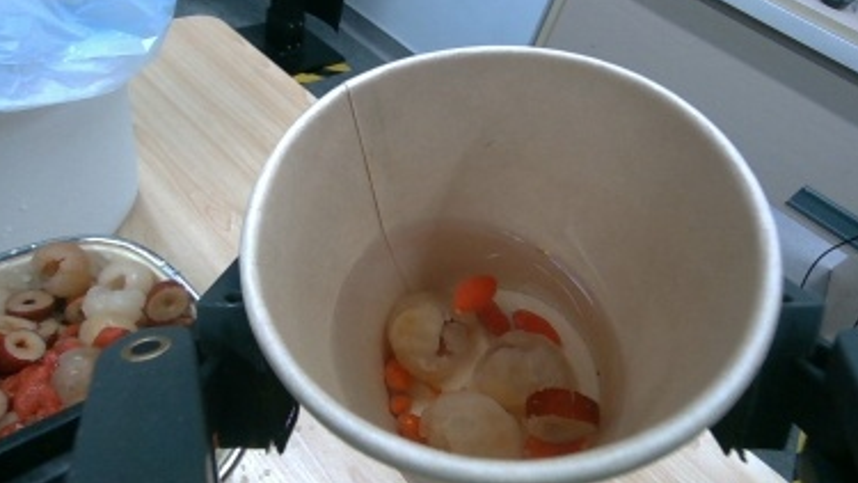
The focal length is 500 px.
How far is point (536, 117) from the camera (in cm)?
10.3
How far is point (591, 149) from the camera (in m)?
0.101
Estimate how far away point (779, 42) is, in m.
1.075
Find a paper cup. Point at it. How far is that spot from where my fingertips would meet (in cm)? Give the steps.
Where the fingertips would meet: at (479, 239), depth: about 11.2 cm
Paper cup: at (513, 163), depth: about 11.5 cm
Forward = object depth - fingertip depth = 11.5 - 11.2 = 0.3 cm
Right of the fingertips: about 0.8 cm
Down from the fingertips: about -1.7 cm
Straight-line distance = sqrt(forward^2 + right^2 + down^2) = sqrt(0.3^2 + 0.8^2 + (-1.7)^2) = 1.9 cm
